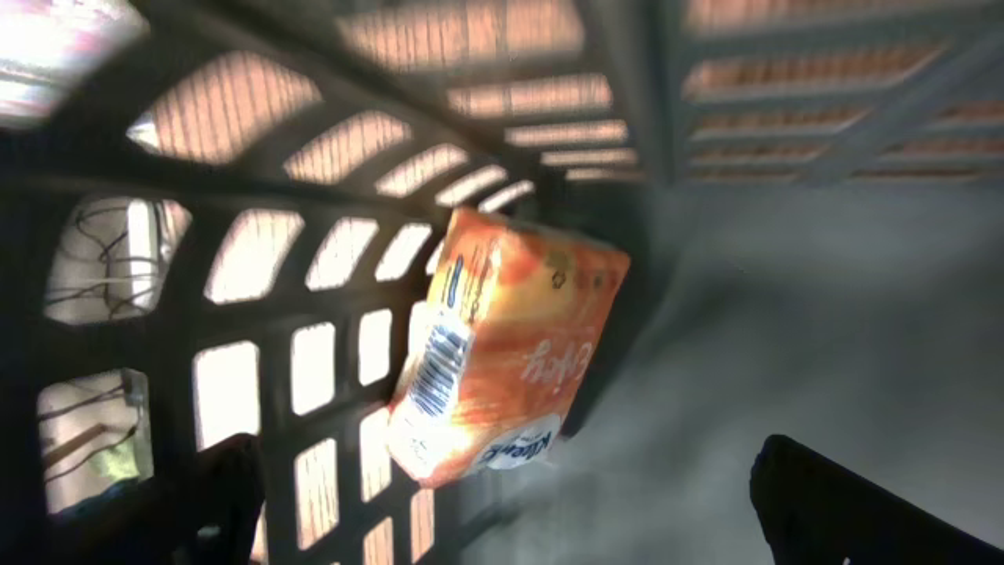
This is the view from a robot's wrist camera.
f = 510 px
Question: What translation vector, in inches, points from the camera to the barcode? Axes: x right, y down, z forward.
Answer: (-0.6, 0.6, 5.2)

